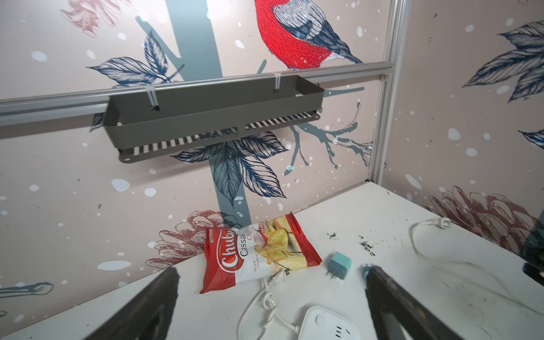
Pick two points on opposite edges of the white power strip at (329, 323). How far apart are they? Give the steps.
Actual size ~ 9.1 cm
Edge pixels: (302, 323), (352, 323)
Size in the image = 352 - 302 = 50 px
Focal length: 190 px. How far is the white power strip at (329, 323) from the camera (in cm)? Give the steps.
Distance from the camera = focal length * actual size / size in the image = 190 * 9.1 / 50 = 34.6 cm
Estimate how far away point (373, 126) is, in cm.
75.8
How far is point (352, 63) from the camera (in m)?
0.620
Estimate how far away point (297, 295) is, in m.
0.424
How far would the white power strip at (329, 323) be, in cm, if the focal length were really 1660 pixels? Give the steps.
Distance from the camera = focal length * actual size / size in the image = 1660 * 9.1 / 50 = 302.1 cm
